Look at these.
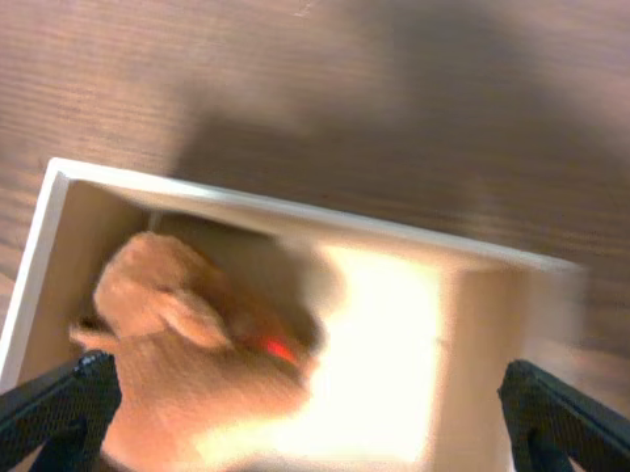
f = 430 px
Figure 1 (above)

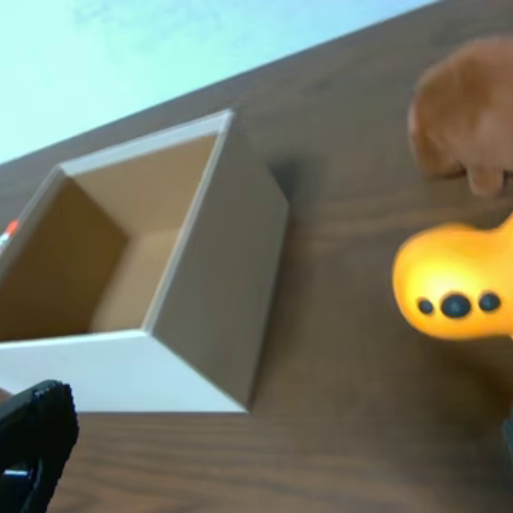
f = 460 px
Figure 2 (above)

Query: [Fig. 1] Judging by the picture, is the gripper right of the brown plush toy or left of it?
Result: Right.
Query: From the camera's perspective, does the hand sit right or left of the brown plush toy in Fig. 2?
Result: Left.
